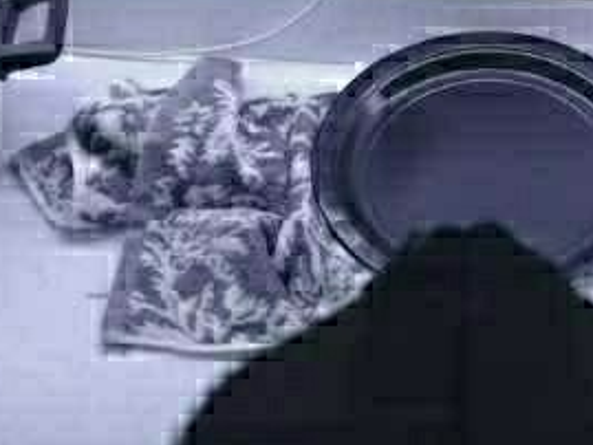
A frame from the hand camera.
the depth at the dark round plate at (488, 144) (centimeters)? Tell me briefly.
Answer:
Close to 87.5 centimetres.
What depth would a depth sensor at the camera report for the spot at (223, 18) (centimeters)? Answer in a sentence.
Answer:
That's 96.1 centimetres.
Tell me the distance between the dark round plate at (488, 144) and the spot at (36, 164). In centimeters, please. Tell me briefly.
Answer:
Around 28.2 centimetres.
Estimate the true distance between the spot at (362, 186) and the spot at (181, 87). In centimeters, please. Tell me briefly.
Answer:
About 12.5 centimetres.
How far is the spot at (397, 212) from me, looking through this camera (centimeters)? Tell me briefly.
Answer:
Somewhere near 85.2 centimetres.
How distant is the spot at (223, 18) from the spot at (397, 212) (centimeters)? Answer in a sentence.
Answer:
I get 20.1 centimetres.
